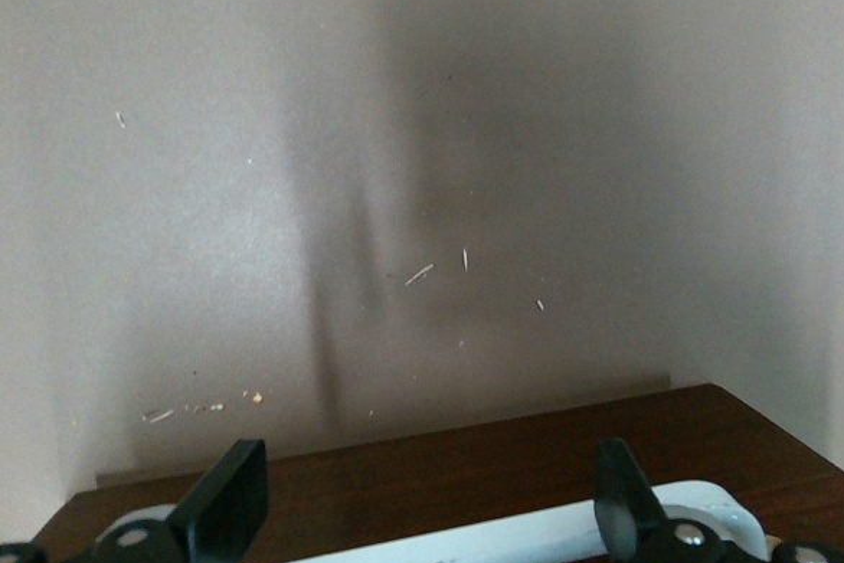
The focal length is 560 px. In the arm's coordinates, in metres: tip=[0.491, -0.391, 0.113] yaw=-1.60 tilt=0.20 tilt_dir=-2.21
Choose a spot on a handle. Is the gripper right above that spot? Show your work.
Handle: at (490, 547)
Spot straight below the gripper: (406, 321)
Error right in the image ≈ 0.015 m
Error up in the image ≈ -0.019 m
Image right, in the arm's axes = (cos(yaw), sin(yaw)) = (cos(-1.60), sin(-1.60)) = (-0.029, -1.000)
Image up, in the arm's axes = (-sin(yaw), cos(yaw)) = (1.000, -0.029)
Move = error right * image right + error up * image up = 0.015 * (-0.029, -1.000) + (-0.019) * (1.000, -0.029) = (-0.019, -0.014) m
New position = tip + move = (0.491, -0.391) + (-0.019, -0.014) = (0.472, -0.405) m
Distance to move = sqrt((-0.019)^2 + (-0.014)^2) = 0.024 m
Lined up (within 0.02 m)? 0.024 >= 0.02, so no
